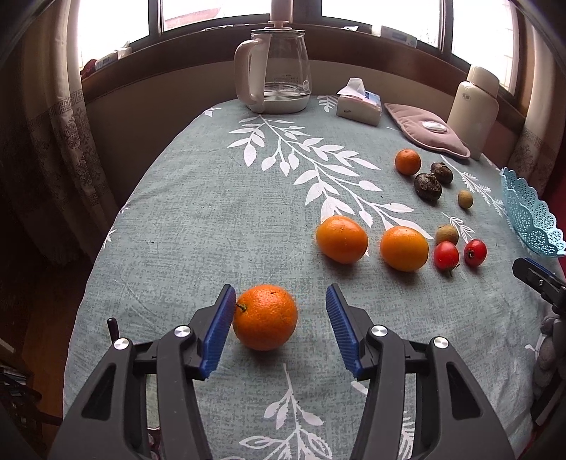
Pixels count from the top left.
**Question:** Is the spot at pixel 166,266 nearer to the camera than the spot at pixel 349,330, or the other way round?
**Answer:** spot at pixel 349,330

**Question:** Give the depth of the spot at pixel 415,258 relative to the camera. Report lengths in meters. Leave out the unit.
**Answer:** 0.149

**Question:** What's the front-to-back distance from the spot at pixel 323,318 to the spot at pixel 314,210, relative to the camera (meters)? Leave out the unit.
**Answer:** 0.070

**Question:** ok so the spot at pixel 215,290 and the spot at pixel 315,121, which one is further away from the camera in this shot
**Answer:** spot at pixel 315,121

